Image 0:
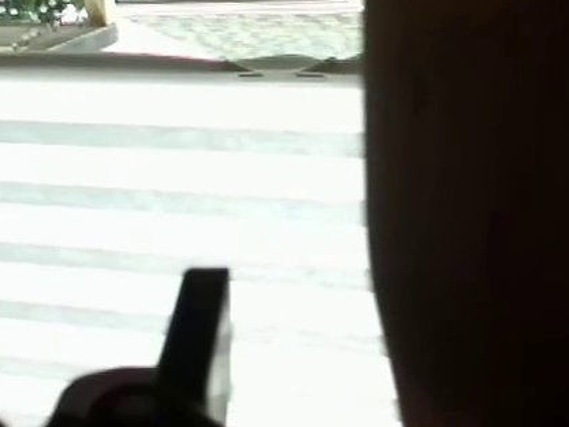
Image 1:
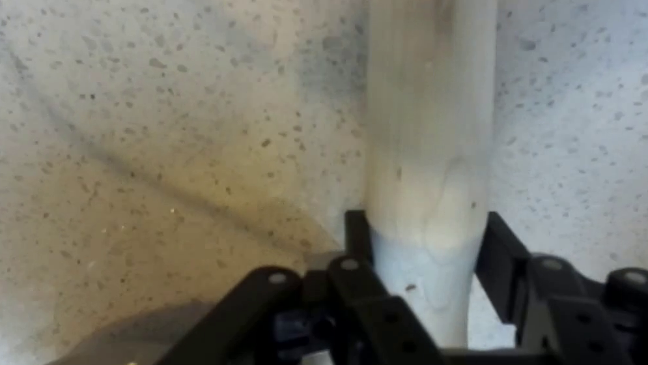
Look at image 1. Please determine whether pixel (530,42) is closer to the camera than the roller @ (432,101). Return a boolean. False
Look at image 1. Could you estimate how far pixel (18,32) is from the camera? 16.4 centimeters from the camera.
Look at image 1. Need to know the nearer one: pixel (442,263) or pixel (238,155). Should be pixel (442,263).
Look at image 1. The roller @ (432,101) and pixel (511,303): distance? 6.2 centimeters
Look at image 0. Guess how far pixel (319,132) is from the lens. About 71.9 centimeters from the camera.
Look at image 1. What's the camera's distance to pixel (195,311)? 21.7 centimeters, roughly.
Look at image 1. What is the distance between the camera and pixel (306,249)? The camera is 20.5 centimeters from pixel (306,249).
